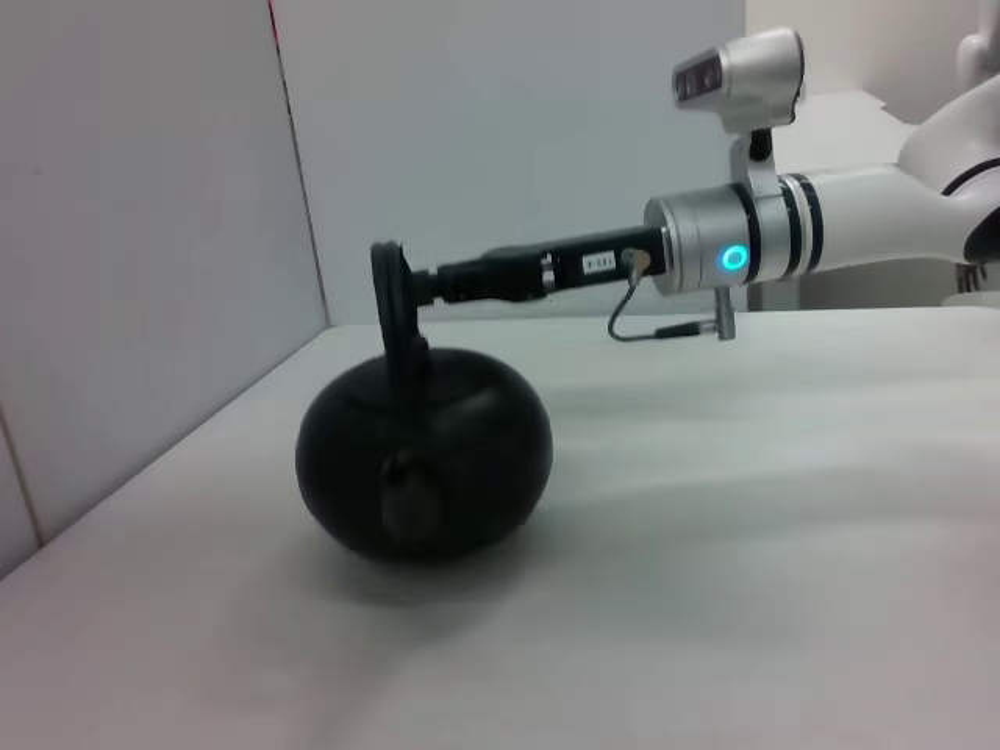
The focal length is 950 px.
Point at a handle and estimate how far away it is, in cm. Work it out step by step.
Pixel: (399, 321)
Endpoints: (379, 325), (418, 319)
Size in the image = sqrt((418 - 379)**2 + (325 - 319)**2) = 39 px
True size ~ 1.9 cm
Distance = focal length * true size / size in the image = 950 * 1.9 / 39 = 46.3 cm
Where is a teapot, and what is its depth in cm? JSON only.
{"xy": [425, 453], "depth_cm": 43.1}
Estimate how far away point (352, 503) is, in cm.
44.2
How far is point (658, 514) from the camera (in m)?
0.519
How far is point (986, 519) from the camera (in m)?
0.478
